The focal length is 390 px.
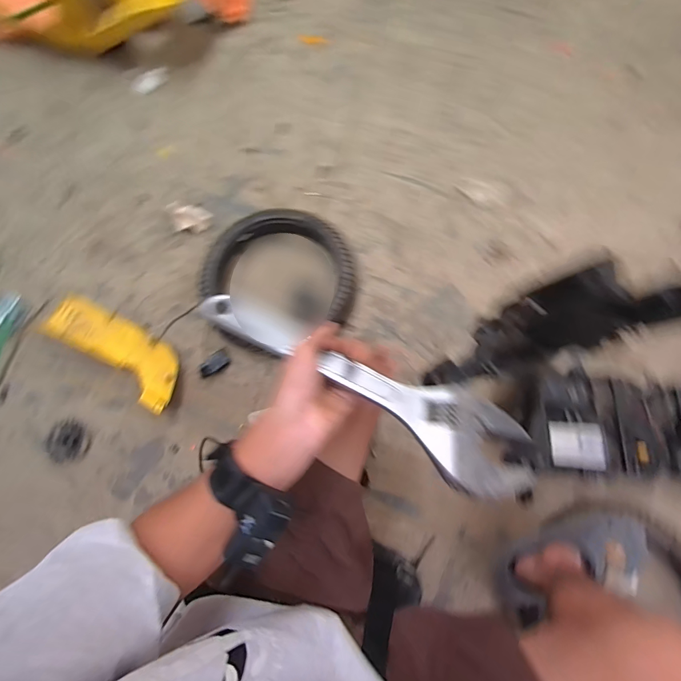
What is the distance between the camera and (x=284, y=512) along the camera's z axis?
300mm

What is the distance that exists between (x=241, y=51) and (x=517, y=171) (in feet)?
2.988

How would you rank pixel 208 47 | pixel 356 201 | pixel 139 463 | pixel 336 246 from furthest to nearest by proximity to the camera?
pixel 208 47 > pixel 356 201 > pixel 336 246 > pixel 139 463

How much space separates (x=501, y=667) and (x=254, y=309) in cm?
76.6

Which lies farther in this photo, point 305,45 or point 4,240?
point 305,45

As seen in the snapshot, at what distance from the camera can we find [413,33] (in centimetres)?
120.2

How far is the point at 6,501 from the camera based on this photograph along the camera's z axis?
29.88 inches

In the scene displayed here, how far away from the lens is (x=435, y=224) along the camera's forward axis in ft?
3.312

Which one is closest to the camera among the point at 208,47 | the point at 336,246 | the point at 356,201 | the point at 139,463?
the point at 139,463

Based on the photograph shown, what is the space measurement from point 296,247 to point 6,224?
72.9 centimetres

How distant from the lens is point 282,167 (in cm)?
105.8

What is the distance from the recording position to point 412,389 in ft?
1.230

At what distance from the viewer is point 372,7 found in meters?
1.273

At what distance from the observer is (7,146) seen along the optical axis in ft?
3.301

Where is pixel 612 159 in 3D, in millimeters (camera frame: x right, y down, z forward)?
(753, -502, 1069)

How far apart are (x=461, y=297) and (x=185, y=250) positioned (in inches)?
27.48

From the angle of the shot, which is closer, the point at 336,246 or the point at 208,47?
the point at 336,246

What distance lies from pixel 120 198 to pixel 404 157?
76.5 centimetres

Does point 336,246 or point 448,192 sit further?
point 448,192

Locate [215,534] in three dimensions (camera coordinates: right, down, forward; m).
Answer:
(-0.108, 0.167, 0.333)

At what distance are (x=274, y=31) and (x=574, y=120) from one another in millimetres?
953

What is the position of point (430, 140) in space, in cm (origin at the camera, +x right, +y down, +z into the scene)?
(24.8, -55.1, 106.6)

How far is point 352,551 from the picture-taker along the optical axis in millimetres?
477
